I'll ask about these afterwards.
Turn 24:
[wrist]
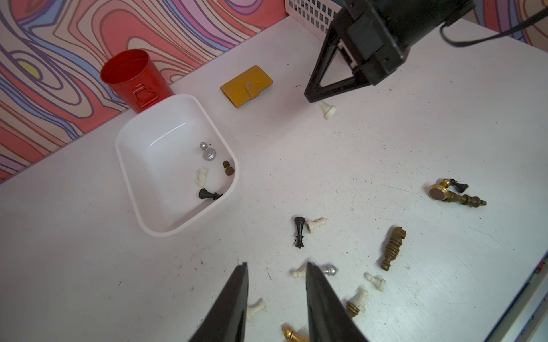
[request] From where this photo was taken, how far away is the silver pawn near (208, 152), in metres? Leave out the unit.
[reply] 0.375
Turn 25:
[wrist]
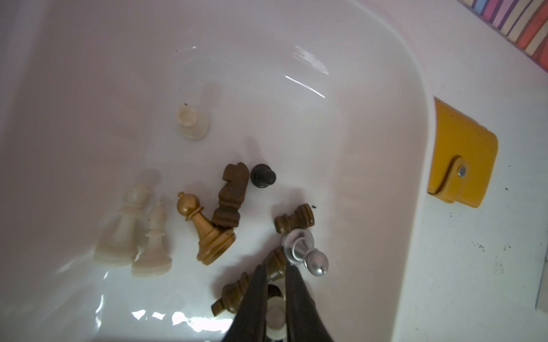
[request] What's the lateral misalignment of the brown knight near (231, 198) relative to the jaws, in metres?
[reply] left 0.027
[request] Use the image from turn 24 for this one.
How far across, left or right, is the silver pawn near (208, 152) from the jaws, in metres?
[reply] left 0.131
